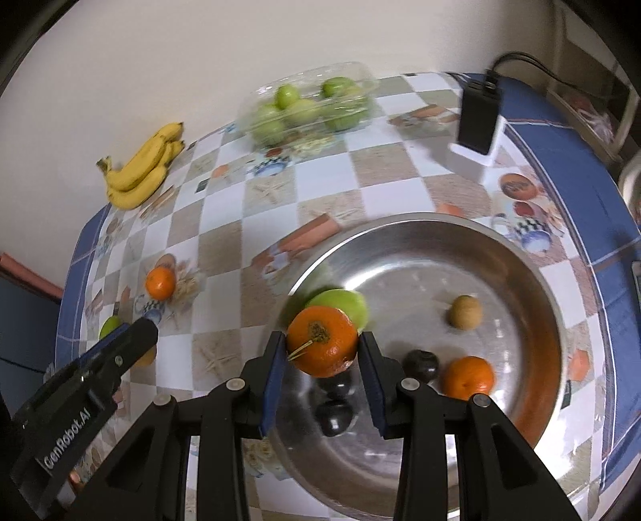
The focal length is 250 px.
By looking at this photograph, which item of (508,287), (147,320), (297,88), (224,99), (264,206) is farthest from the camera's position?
(224,99)

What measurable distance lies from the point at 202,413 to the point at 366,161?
0.263 meters

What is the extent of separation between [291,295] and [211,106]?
39.9 cm

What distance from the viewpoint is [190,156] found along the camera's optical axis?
37.4cm

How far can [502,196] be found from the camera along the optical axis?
187 mm

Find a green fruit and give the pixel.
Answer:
[349, 307]

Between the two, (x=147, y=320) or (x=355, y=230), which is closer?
(x=147, y=320)

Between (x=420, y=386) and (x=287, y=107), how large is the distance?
368mm

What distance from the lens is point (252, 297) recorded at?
224mm

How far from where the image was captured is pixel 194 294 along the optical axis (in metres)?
0.248

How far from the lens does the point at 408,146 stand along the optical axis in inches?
9.38

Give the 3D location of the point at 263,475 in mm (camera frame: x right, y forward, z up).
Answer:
(-48, 159, -174)

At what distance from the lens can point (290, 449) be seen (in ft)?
0.464

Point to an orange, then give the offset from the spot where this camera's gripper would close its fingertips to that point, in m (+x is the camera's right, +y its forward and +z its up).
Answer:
(323, 341), offset (0.001, -0.024, 0.008)

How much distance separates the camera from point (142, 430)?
48mm

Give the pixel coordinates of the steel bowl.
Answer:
[533, 281]

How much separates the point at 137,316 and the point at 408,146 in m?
0.408

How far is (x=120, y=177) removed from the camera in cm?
33.0

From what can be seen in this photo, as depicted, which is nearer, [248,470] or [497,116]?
[497,116]

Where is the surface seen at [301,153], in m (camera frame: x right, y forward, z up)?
(-0.021, 0.277, 0.151)
